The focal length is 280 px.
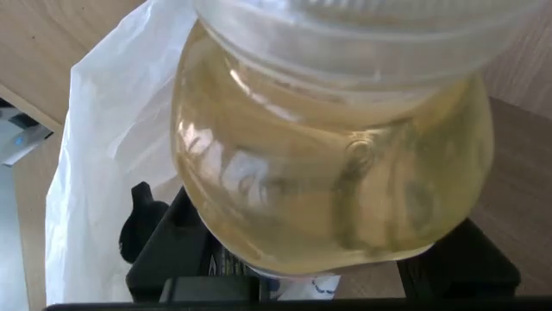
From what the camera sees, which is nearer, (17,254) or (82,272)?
(82,272)

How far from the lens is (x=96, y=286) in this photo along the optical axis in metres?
0.182

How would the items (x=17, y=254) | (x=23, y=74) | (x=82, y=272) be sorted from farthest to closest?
(x=17, y=254) → (x=23, y=74) → (x=82, y=272)

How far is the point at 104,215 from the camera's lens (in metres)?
0.193

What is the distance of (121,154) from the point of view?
21.7cm

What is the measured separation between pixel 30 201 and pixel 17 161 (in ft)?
0.649

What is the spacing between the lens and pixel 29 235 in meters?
1.267

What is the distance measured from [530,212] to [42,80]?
61.5cm

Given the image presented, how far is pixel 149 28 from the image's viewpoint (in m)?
0.198

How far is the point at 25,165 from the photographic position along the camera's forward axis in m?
1.329

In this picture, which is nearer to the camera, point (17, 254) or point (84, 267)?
point (84, 267)

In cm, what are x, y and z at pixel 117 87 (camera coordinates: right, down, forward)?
(-11.2, -4.7, 20.0)

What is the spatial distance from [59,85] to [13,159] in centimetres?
121.1

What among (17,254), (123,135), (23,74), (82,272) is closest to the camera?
(82,272)

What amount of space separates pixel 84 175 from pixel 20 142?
1.592 metres

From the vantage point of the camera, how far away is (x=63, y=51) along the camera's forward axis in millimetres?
428

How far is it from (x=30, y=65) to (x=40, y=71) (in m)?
0.014

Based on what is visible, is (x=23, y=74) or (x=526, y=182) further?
(x=23, y=74)

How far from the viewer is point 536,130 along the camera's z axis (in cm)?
22.2

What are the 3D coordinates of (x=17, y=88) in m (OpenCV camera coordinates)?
(-0.394, -0.099, 0.428)

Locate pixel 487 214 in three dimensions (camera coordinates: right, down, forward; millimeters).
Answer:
(157, 45, 208)

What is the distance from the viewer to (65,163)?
177mm

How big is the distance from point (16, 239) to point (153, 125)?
154.9cm
